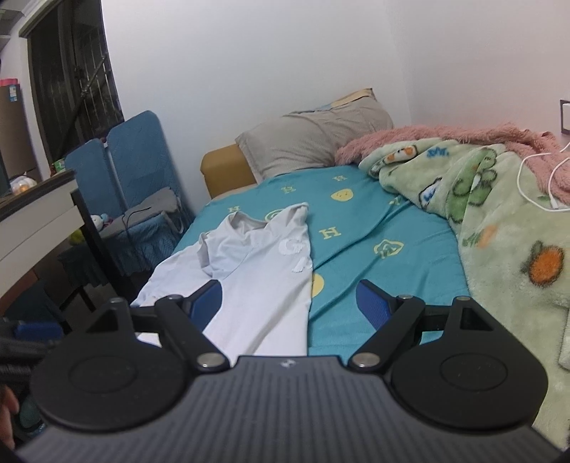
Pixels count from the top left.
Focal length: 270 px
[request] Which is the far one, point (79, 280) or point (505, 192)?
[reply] point (79, 280)
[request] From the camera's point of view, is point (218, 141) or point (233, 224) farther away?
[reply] point (218, 141)
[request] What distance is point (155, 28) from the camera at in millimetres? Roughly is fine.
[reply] 1008 millimetres
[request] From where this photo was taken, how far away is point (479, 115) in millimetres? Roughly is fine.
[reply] 642 millimetres
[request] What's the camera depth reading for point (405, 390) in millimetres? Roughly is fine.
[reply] 44 millimetres
